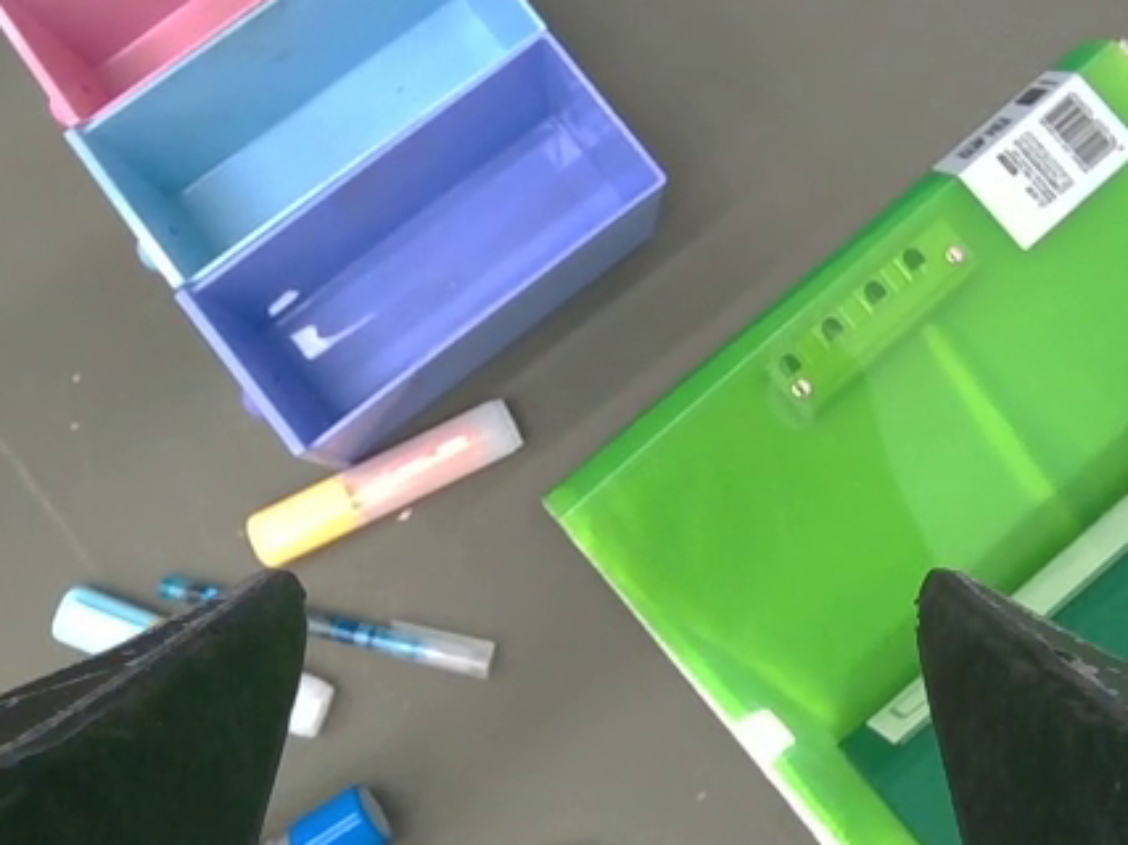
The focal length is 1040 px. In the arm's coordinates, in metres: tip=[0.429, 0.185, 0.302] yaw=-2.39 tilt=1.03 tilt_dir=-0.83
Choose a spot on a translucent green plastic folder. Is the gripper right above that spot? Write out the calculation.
Translucent green plastic folder: pixel (1060, 304)
Spot straight below the gripper: (602, 618)
Gap right in the image ≈ 0.193 m
Gap up in the image ≈ 0.132 m
Image right, in the arm's axes = (cos(yaw), sin(yaw)) = (cos(-2.39), sin(-2.39)) = (-0.731, -0.683)
Image up, in the arm's axes = (-sin(yaw), cos(yaw)) = (0.683, -0.731)
Move = gap right × image right + gap up × image up = 0.193 × (-0.731, -0.683) + 0.132 × (0.683, -0.731) = (-0.051, -0.228) m
Goal = tip + move = (0.429, 0.185) + (-0.051, -0.228) = (0.378, -0.043) m
Distance to move = √((-0.051)² + (-0.228)²) = 0.234 m
Lined up (within 0.02 m)? 0.234 ≥ 0.02, so no
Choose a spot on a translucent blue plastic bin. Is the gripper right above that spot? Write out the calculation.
Translucent blue plastic bin: pixel (503, 207)
Spot straight below the gripper: (602, 618)
Gap right in the image ≈ -0.044 m
Gap up in the image ≈ 0.175 m
Image right, in the arm's axes = (cos(yaw), sin(yaw)) = (cos(-2.39), sin(-2.39)) = (-0.731, -0.683)
Image up, in the arm's axes = (-sin(yaw), cos(yaw)) = (0.683, -0.731)
Move = gap right × image right + gap up × image up = -0.044 × (-0.731, -0.683) + 0.175 × (0.683, -0.731) = (0.152, -0.098) m
Goal = tip + move = (0.429, 0.185) + (0.152, -0.098) = (0.581, 0.087) m
Distance to move = √(0.152² + (-0.098)²) = 0.181 m
Lined up (within 0.02 m)? 0.181 ≥ 0.02, so no
